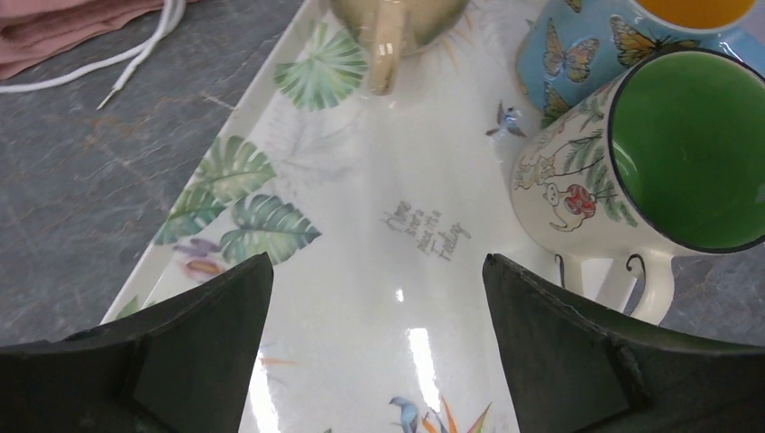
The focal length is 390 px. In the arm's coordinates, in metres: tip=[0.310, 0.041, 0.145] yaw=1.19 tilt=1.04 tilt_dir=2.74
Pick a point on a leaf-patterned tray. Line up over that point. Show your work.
Leaf-patterned tray: pixel (349, 180)
Where the gripper would land: (371, 269)
Gap right in the picture ≈ -0.016 m
Gap up in the picture ≈ 0.064 m
Picture right, in the arm's axes = (cos(yaw), sin(yaw)) = (cos(1.19), sin(1.19)) = (0.372, 0.928)
Picture up, in the arm's axes = (-sin(yaw), cos(yaw)) = (-0.928, 0.372)
Move = gap right * picture right + gap up * picture up = -0.016 * (0.372, 0.928) + 0.064 * (-0.928, 0.372) = (-0.065, 0.009) m
Target = tip + move = (0.310, 0.041) + (-0.065, 0.009) = (0.245, 0.050) m
Length of the move = sqrt((-0.065)^2 + 0.009^2) = 0.066 m
Lined up before the move (within 0.02 m)? 0.066 >= 0.02, so no
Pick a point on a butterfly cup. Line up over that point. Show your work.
Butterfly cup: pixel (591, 38)
Where the gripper would land: (371, 269)
Gap right in the picture ≈ 0.120 m
Gap up in the picture ≈ 0.127 m
Picture right, in the arm's axes = (cos(yaw), sin(yaw)) = (cos(1.19), sin(1.19)) = (0.372, 0.928)
Picture up, in the arm's axes = (-sin(yaw), cos(yaw)) = (-0.928, 0.372)
Move = gap right * picture right + gap up * picture up = 0.120 * (0.372, 0.928) + 0.127 * (-0.928, 0.372) = (-0.073, 0.159) m
Target = tip + move = (0.310, 0.041) + (-0.073, 0.159) = (0.237, 0.200) m
Length of the move = sqrt((-0.073)^2 + 0.159^2) = 0.175 m
Lined up before the move (within 0.02 m)? 0.175 >= 0.02, so no
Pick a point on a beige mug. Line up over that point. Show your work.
Beige mug: pixel (394, 27)
Where the gripper would land: (371, 269)
Gap right in the picture ≈ 0.011 m
Gap up in the picture ≈ 0.135 m
Picture right, in the arm's axes = (cos(yaw), sin(yaw)) = (cos(1.19), sin(1.19)) = (0.372, 0.928)
Picture up, in the arm's axes = (-sin(yaw), cos(yaw)) = (-0.928, 0.372)
Move = gap right * picture right + gap up * picture up = 0.011 * (0.372, 0.928) + 0.135 * (-0.928, 0.372) = (-0.121, 0.060) m
Target = tip + move = (0.310, 0.041) + (-0.121, 0.060) = (0.189, 0.101) m
Length of the move = sqrt((-0.121)^2 + 0.060^2) = 0.135 m
Lined up before the move (within 0.02 m)? 0.135 >= 0.02, so no
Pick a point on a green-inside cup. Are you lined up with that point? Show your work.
Green-inside cup: pixel (686, 124)
Where the gripper would land: (371, 269)
Gap right in the picture ≈ 0.186 m
Gap up in the picture ≈ 0.085 m
Picture right, in the arm's axes = (cos(yaw), sin(yaw)) = (cos(1.19), sin(1.19)) = (0.372, 0.928)
Picture up, in the arm's axes = (-sin(yaw), cos(yaw)) = (-0.928, 0.372)
Move = gap right * picture right + gap up * picture up = 0.186 * (0.372, 0.928) + 0.085 * (-0.928, 0.372) = (-0.010, 0.204) m
Target = tip + move = (0.310, 0.041) + (-0.010, 0.204) = (0.300, 0.245) m
Length of the move = sqrt((-0.010)^2 + 0.204^2) = 0.204 m
Lined up (within 0.02 m)? 0.204 >= 0.02, so no
